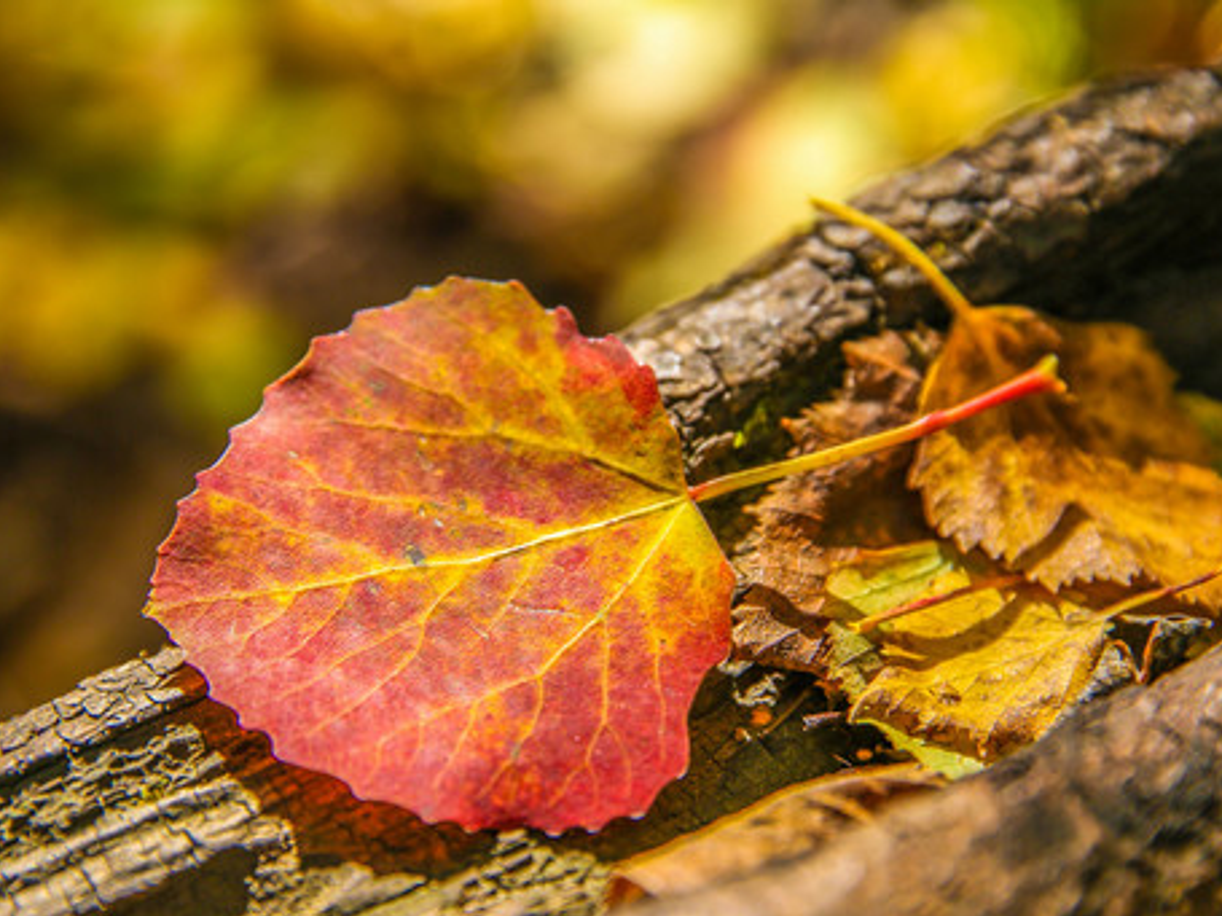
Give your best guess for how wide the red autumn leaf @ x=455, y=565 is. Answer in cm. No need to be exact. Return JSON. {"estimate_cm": 4}
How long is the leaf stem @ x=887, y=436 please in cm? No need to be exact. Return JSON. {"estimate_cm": 4}
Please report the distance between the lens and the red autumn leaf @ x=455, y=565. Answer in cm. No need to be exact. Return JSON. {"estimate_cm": 11}
